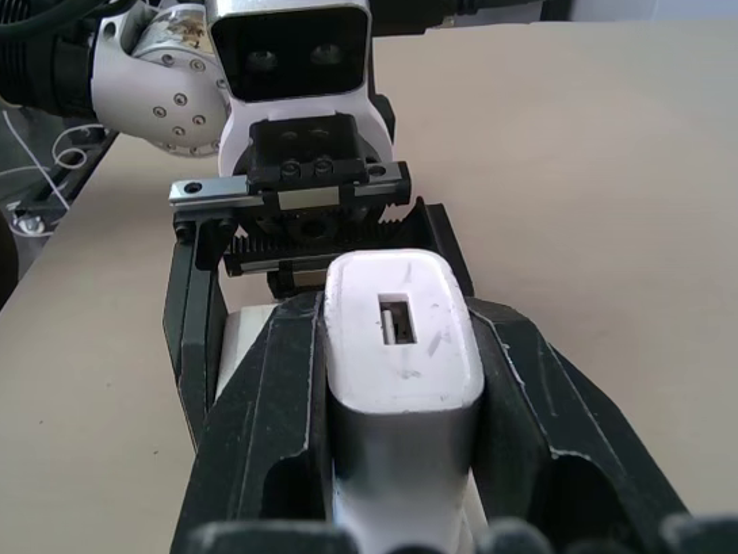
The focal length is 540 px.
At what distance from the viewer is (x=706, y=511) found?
161 millimetres

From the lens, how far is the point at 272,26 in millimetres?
131

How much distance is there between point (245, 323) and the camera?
149 mm

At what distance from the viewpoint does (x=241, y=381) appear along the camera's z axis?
0.220 ft

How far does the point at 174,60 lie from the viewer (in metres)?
0.232

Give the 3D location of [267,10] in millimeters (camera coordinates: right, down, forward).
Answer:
(-24, -64, 125)

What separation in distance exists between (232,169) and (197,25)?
0.320 feet

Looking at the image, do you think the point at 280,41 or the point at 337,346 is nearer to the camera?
the point at 337,346

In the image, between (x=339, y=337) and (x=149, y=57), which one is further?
(x=149, y=57)

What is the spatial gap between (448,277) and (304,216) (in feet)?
0.278

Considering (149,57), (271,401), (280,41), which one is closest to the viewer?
(271,401)

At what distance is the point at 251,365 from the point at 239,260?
107 millimetres

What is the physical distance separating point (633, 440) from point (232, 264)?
135 millimetres

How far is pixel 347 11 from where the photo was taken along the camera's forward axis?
0.129 metres

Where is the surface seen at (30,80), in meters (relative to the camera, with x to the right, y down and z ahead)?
(-0.152, -0.088, 0.228)

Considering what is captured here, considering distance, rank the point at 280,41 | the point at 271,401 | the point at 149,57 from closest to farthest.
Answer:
the point at 271,401 → the point at 280,41 → the point at 149,57

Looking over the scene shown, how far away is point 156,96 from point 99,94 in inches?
1.00

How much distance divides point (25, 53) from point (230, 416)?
0.237 metres

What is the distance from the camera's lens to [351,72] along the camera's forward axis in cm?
16.0

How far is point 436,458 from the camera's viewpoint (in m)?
0.077

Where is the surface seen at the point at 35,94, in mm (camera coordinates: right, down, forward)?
(-153, -84, 235)

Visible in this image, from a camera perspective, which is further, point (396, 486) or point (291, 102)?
point (291, 102)

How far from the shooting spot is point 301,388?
0.065 meters
